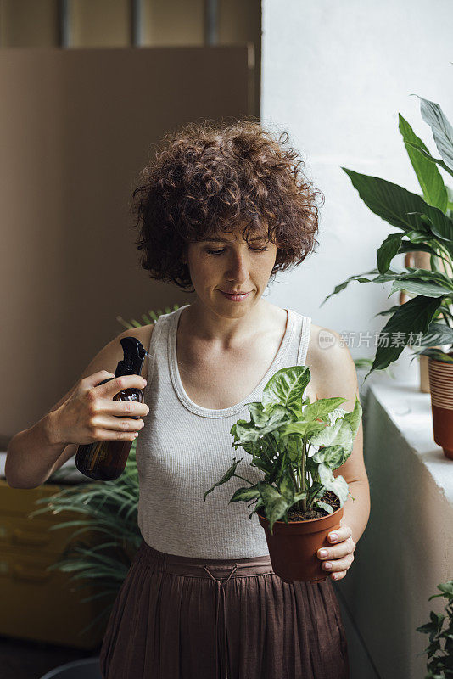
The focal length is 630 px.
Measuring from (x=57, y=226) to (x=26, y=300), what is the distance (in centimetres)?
40

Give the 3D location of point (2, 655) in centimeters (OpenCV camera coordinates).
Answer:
(-91, 128, 254)

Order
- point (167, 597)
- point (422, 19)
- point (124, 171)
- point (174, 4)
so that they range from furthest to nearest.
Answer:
point (174, 4) > point (124, 171) > point (422, 19) > point (167, 597)

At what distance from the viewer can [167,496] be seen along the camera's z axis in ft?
4.31

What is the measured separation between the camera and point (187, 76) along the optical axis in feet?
9.13

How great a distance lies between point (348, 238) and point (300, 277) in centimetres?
20

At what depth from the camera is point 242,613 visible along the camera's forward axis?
1269 mm

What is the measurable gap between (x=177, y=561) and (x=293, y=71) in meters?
1.48

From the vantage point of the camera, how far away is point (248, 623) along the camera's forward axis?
1.26 m

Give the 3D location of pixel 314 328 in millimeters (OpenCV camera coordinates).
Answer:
(198, -24, 1417)

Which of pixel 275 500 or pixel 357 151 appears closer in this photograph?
pixel 275 500

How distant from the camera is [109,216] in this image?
2.96 meters

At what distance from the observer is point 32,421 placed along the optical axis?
3178 mm

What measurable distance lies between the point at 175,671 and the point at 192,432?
0.48 meters

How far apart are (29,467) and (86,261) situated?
1871 millimetres

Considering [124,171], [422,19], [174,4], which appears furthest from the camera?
[174,4]

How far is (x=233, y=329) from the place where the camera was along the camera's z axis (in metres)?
1.40

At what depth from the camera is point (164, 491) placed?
1314mm

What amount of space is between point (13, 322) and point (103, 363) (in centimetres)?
188

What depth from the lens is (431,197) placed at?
50.3 inches

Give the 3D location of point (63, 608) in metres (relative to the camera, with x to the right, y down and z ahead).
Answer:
(-0.64, 1.05, 2.46)

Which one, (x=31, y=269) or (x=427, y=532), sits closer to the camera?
(x=427, y=532)

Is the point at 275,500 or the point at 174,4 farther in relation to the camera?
the point at 174,4
